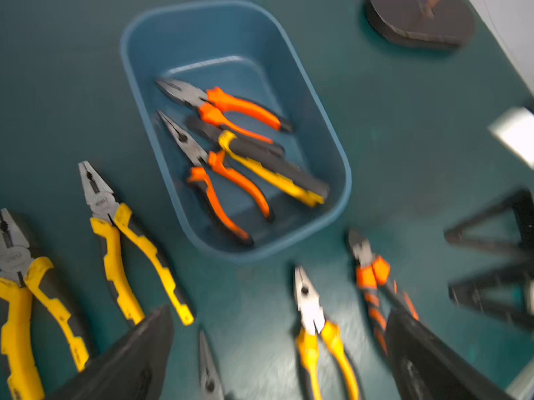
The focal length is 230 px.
- Is the storage box at (x=343, y=167) less than 10 cm from the gripper's fingertips?
(A) No
(B) Yes
- (A) No
